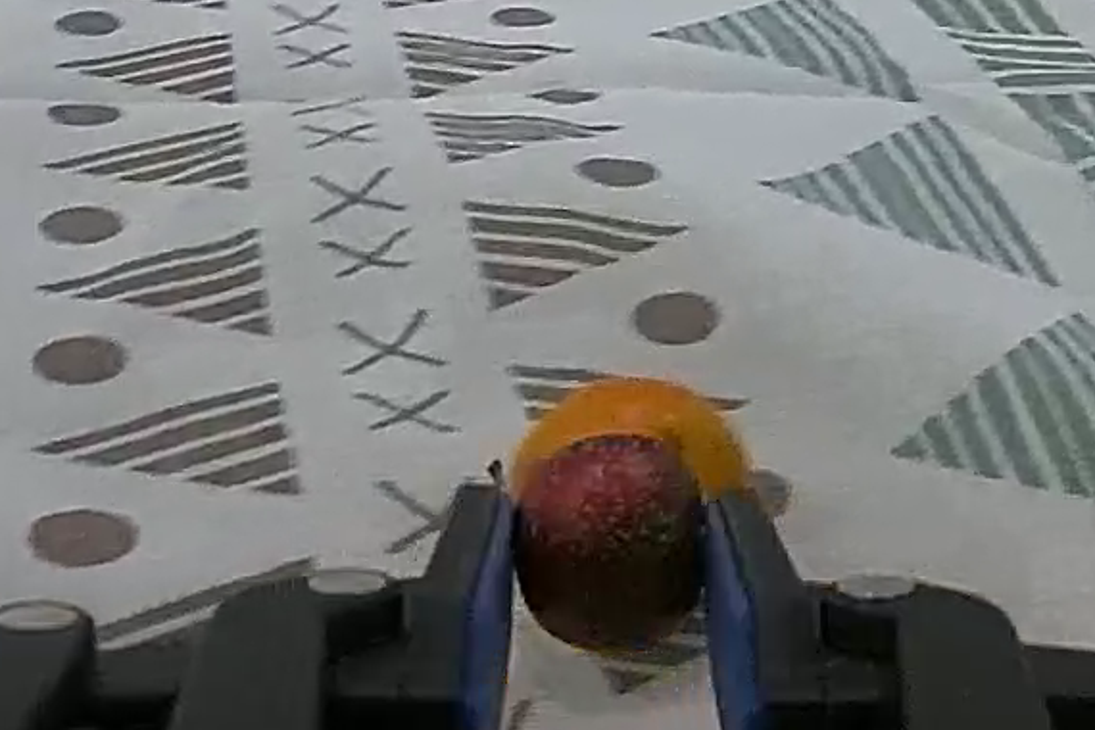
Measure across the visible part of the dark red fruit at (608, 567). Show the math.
True span ≈ 2.2 cm
Opposite edges: (608, 437), (608, 648)
Apparent span = 648 - 437 = 211 px
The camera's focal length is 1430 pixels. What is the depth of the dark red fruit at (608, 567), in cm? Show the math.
Depth = focal length * true span / apparent span = 1430 * 2.2 / 211 = 14.9 cm
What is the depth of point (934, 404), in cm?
29.7
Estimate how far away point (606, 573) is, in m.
0.137
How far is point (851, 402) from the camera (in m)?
0.295
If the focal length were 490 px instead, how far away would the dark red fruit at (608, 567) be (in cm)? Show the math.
Depth = focal length * true span / apparent span = 490 * 2.2 / 211 = 5.1 cm
